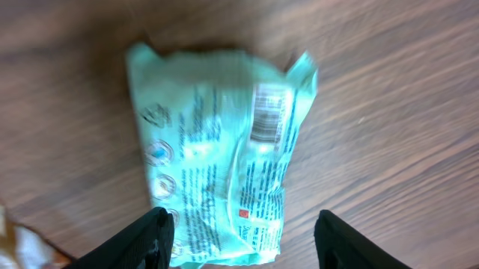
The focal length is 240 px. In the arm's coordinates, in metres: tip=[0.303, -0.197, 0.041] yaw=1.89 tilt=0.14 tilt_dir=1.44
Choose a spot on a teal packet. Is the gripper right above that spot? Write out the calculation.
Teal packet: at (221, 107)
Going straight down, the gripper lands at: (231, 179)
Gap right in the image ≈ -0.004 m
Gap up in the image ≈ 0.036 m
Image right, in the arm's axes = (cos(yaw), sin(yaw)) = (cos(1.89), sin(1.89)) = (-0.314, 0.949)
Image up, in the arm's axes = (-sin(yaw), cos(yaw)) = (-0.949, -0.314)
Move = gap right × image right + gap up × image up = -0.004 × (-0.314, 0.949) + 0.036 × (-0.949, -0.314) = (-0.033, -0.015) m
Goal = tip + move = (0.303, -0.197) + (-0.033, -0.015) = (0.270, -0.212) m
Length of the move = √((-0.033)² + (-0.015)²) = 0.036 m
Lined up (within 0.02 m)? 0.036 ≥ 0.02, so no
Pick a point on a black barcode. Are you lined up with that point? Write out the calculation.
Black barcode: at (268, 112)
Going straight down, the gripper lands at: (231, 179)
Gap right in the image ≈ 0.015 m
Gap up in the image ≈ 0.034 m
Image right, in the arm's axes = (cos(yaw), sin(yaw)) = (cos(1.89), sin(1.89)) = (-0.314, 0.949)
Image up, in the arm's axes = (-sin(yaw), cos(yaw)) = (-0.949, -0.314)
Move = gap right × image right + gap up × image up = 0.015 × (-0.314, 0.949) + 0.034 × (-0.949, -0.314) = (-0.037, 0.004) m
Goal = tip + move = (0.303, -0.197) + (-0.037, 0.004) = (0.266, -0.193) m
Length of the move = √((-0.037)² + 0.004²) = 0.037 m
Lined up (within 0.02 m)? 0.037 ≥ 0.02, so no
